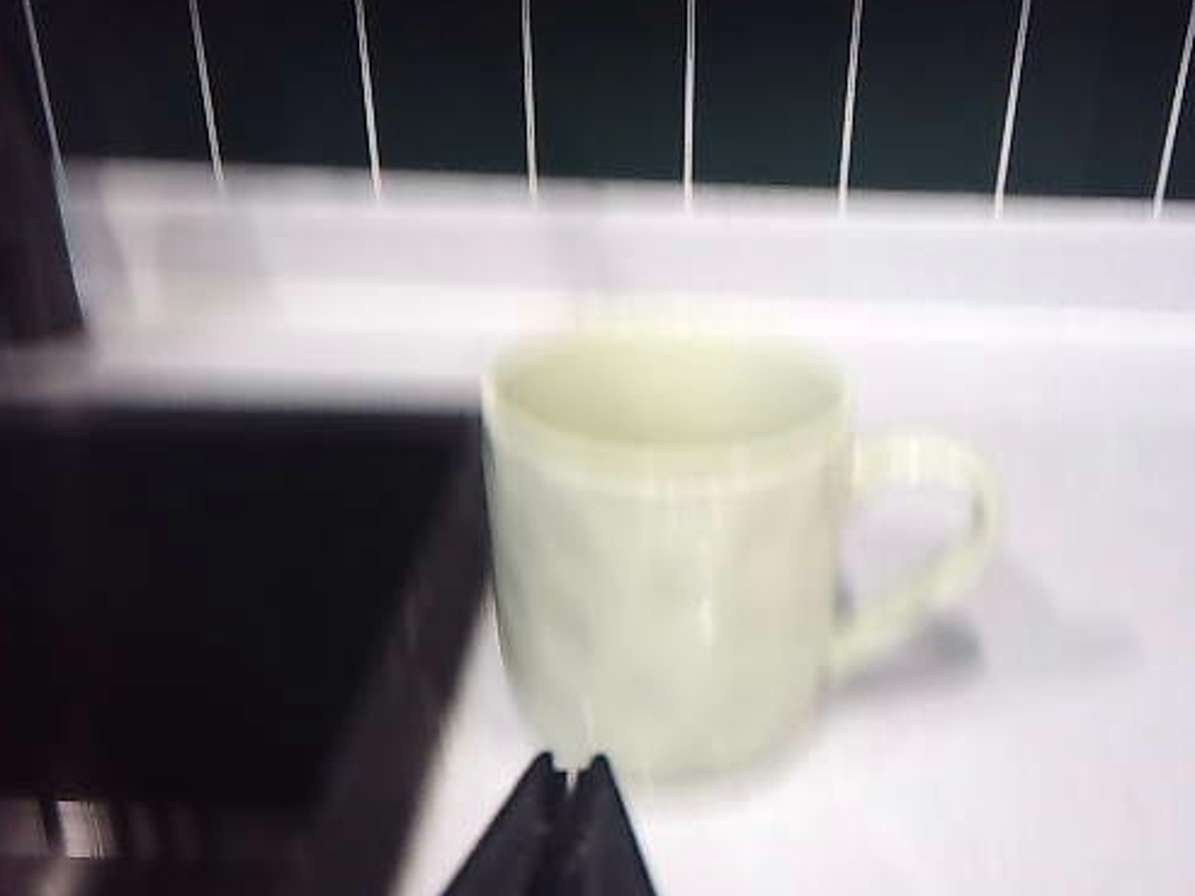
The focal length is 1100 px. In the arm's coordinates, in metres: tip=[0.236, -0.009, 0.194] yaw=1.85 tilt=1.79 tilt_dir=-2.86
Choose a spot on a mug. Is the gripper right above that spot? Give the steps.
Mug: pixel (676, 472)
Where the gripper would land: below the picture
Error right in the picture ≈ 0.004 m
Error up in the picture ≈ 0.138 m
Picture right, in the arm's axes = (cos(yaw), sin(yaw)) = (cos(1.85), sin(1.85)) = (-0.276, 0.961)
Picture up, in the arm's axes = (-sin(yaw), cos(yaw)) = (-0.961, -0.276)
Move = error right · picture right + error up · picture up = 0.004 · (-0.276, 0.961) + 0.138 · (-0.961, -0.276) = (-0.134, -0.034) m
Target = tip + move = (0.236, -0.009) + (-0.134, -0.034) = (0.102, -0.043) m
Distance to move = √((-0.134)² + (-0.034)²) = 0.138 m
Lined up (within 0.02 m)? 0.138 ≥ 0.02, so no
